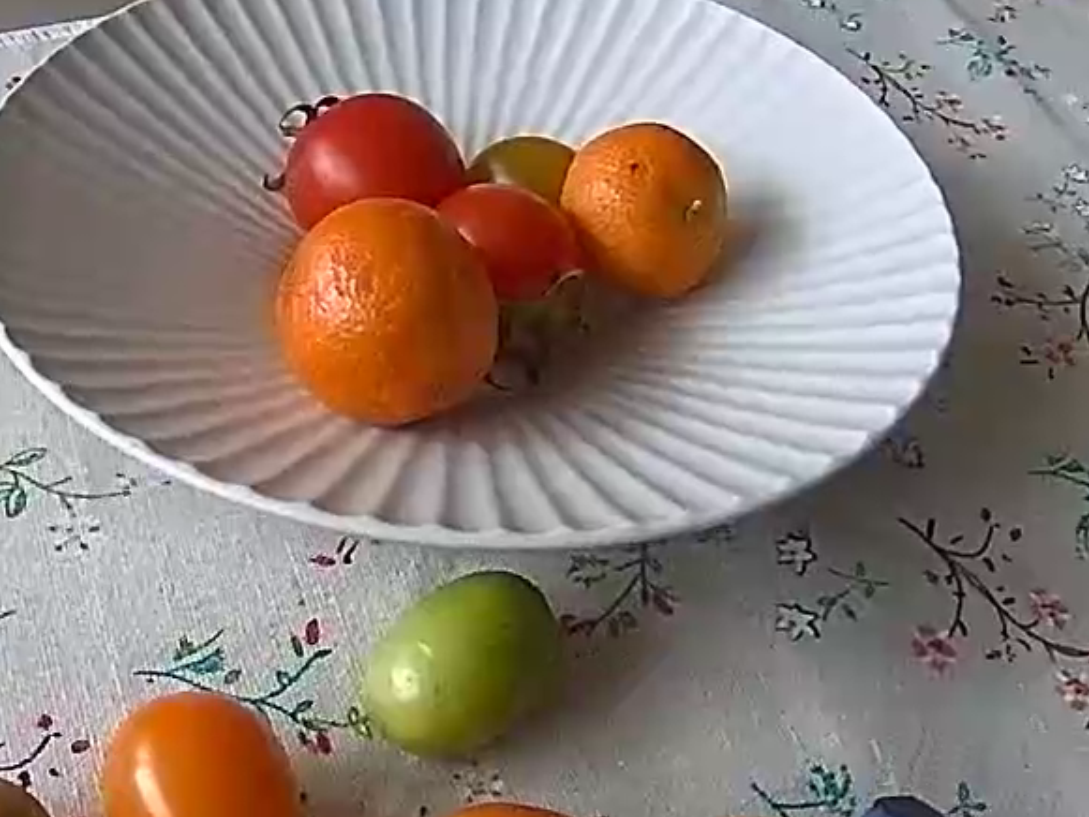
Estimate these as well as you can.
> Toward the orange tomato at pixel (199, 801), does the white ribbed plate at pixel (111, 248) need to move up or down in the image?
down
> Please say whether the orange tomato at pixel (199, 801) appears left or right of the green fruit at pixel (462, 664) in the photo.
left
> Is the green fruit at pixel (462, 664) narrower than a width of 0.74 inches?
No
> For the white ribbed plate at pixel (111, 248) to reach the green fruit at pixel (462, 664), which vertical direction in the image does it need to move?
down
